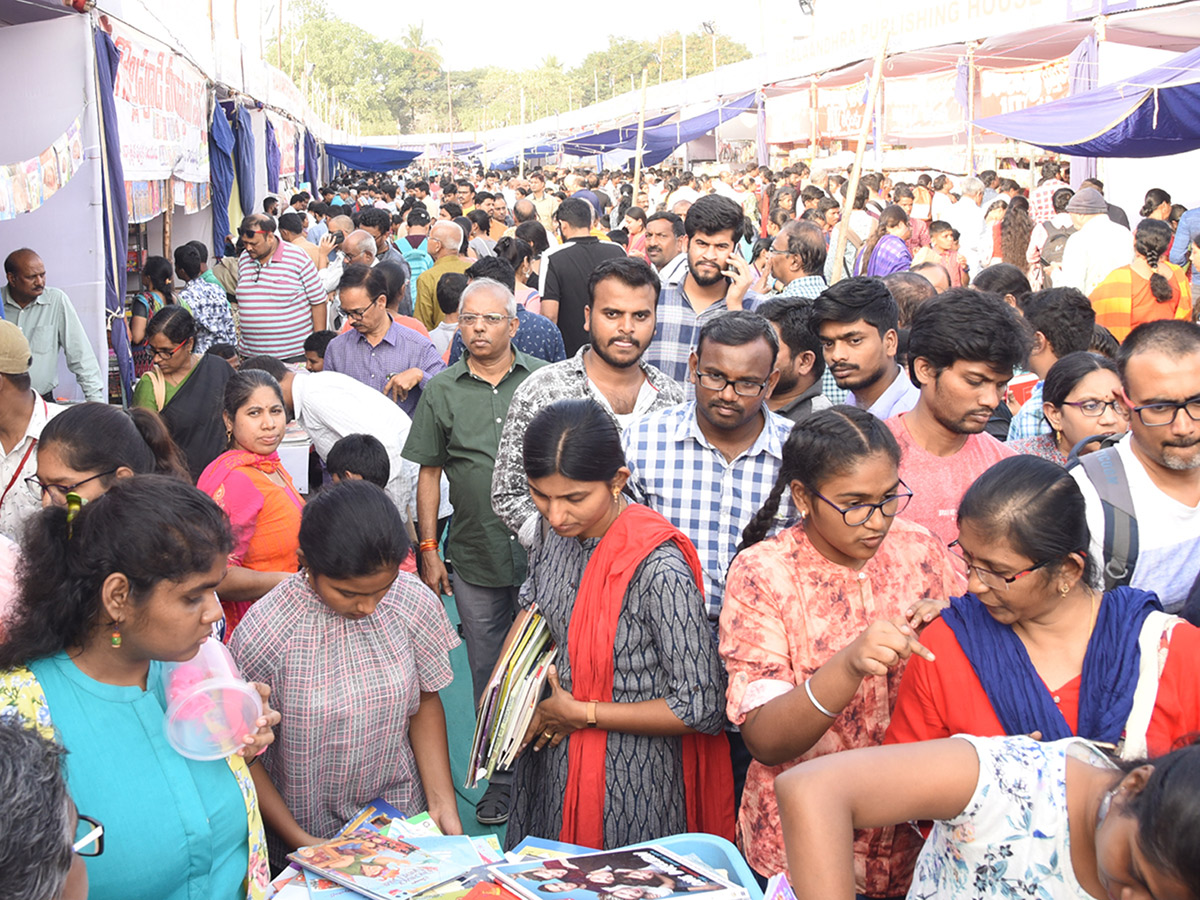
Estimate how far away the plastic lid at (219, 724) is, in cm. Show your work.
Edges: (165, 714), (261, 714)
Physical size: about 17.6 cm
Apparent size = 261 - 165 = 96 px
Focal length: about 1060 px
Depth = focal length * physical size / apparent size = 1060 * 17.6 / 96 = 194.3 cm
